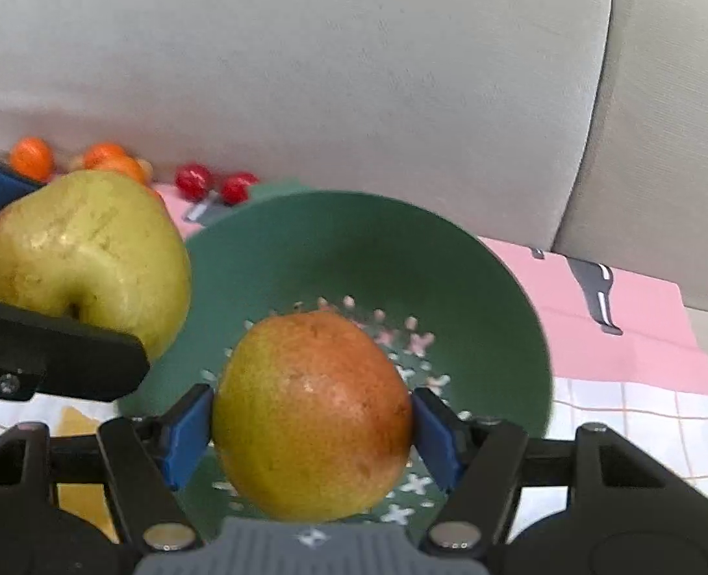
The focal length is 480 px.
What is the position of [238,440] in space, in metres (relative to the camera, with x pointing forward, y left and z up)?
(0.120, 0.030, -0.040)

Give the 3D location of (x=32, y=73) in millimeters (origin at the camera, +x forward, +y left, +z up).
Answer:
(359, 305, 207)

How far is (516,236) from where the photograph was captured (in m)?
0.387

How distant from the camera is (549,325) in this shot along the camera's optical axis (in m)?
0.318

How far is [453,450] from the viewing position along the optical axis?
0.335ft

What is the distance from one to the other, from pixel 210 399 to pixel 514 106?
12.16 inches

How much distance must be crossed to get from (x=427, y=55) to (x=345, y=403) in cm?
29.0

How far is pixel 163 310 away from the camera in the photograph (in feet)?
0.374

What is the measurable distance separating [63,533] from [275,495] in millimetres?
73

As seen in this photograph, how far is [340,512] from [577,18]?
1.181 ft

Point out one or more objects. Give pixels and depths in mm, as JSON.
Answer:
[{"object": "red-and-yellow pear", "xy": [315, 415], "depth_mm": 118}, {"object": "yellow-green pear", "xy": [88, 253], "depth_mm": 99}, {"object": "checked cloth", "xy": [646, 428], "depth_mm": 262}]

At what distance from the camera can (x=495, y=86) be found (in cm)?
32.9

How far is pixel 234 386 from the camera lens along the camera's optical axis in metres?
0.126

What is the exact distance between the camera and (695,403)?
272 millimetres

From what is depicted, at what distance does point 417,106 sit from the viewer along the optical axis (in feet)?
1.127

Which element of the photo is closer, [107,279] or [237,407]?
[107,279]

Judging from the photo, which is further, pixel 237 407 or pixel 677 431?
pixel 677 431

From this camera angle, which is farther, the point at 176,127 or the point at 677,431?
the point at 176,127
